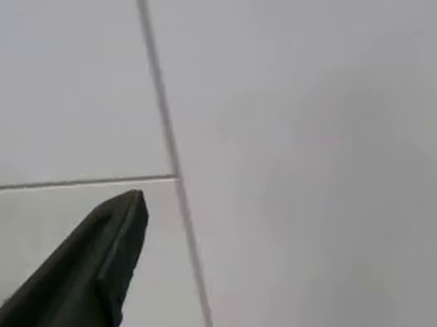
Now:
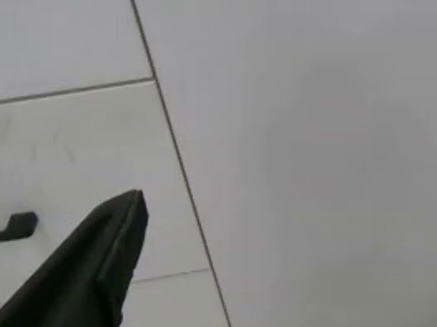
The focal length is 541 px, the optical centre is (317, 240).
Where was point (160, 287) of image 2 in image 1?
out of view
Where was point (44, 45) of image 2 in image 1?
[59, 136]
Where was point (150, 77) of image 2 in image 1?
[172, 174]
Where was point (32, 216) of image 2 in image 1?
hidden
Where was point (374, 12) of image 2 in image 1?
[426, 129]
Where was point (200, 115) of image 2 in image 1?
[222, 218]
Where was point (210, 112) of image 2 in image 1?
[234, 215]
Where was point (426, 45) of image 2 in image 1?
out of view
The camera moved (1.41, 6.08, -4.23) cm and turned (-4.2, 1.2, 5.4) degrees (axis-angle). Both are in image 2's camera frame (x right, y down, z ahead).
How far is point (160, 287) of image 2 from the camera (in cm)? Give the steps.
Match in image 1: out of view, so can't triangulate
Depth ≈ 54.1 cm
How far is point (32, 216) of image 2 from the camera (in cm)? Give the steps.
Match in image 1: hidden, so can't triangulate
Depth ≈ 45.5 cm
